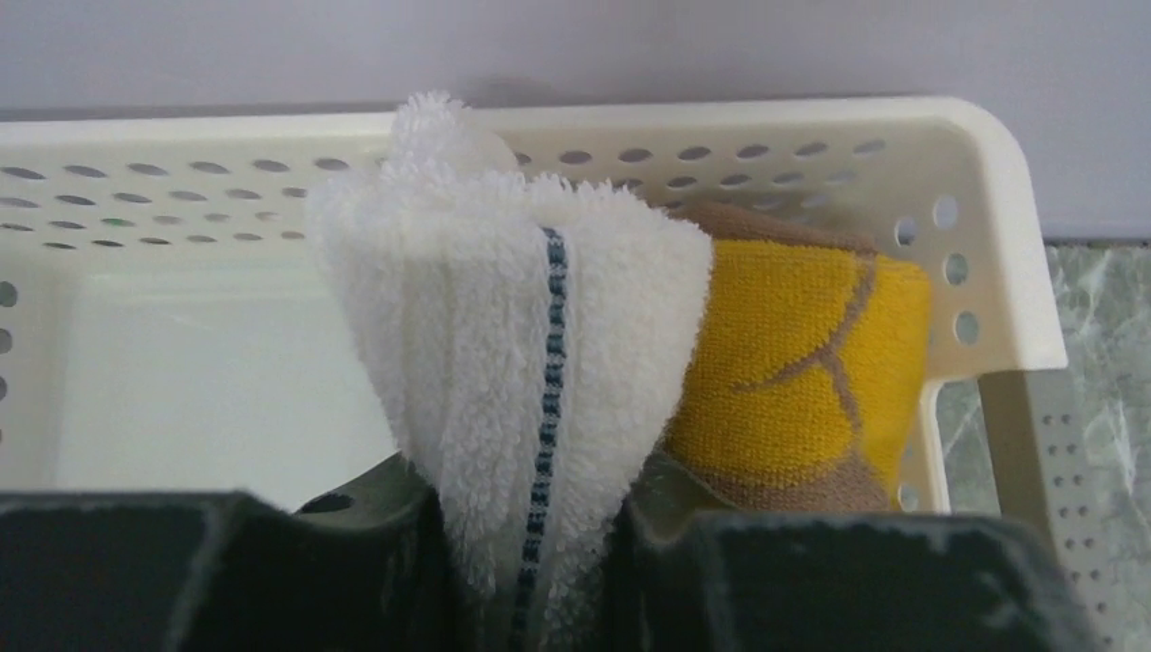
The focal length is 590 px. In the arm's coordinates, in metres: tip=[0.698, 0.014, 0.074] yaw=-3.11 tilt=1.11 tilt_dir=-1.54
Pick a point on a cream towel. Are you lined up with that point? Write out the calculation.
Cream towel: pixel (502, 340)
Spot straight below the gripper: (549, 398)
Offset right in the image ≈ -0.004 m
Offset up in the image ≈ 0.000 m
Image right, in the arm's axes = (cos(yaw), sin(yaw)) = (cos(-3.11), sin(-3.11)) = (-1.000, -0.032)
Image up, in the arm's axes = (-sin(yaw), cos(yaw)) = (0.032, -1.000)
Move = offset right * image right + offset up * image up = -0.004 * (-1.000, -0.032) + 0.000 * (0.032, -1.000) = (0.004, 0.000) m
New position = tip + move = (0.698, 0.014) + (0.004, 0.000) = (0.702, 0.014) m
Length of the move = sqrt(0.004^2 + 0.000^2) = 0.004 m
Lined up (within 0.02 m)? 0.004 < 0.02, so yes
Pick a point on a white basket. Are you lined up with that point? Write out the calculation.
White basket: pixel (816, 136)
Spot straight below the gripper: (549, 398)
Offset right in the image ≈ 0.061 m
Offset up in the image ≈ 0.059 m
Image right, in the arm's axes = (cos(yaw), sin(yaw)) = (cos(-3.11), sin(-3.11)) = (-1.000, -0.032)
Image up, in the arm's axes = (-sin(yaw), cos(yaw)) = (0.032, -1.000)
Move = offset right * image right + offset up * image up = 0.061 * (-1.000, -0.032) + 0.059 * (0.032, -1.000) = (-0.059, -0.061) m
New position = tip + move = (0.698, 0.014) + (-0.059, -0.061) = (0.639, -0.047) m
Length of the move = sqrt((-0.059)^2 + (-0.061)^2) = 0.085 m
Lined up (within 0.02 m)? 0.085 >= 0.02, so no
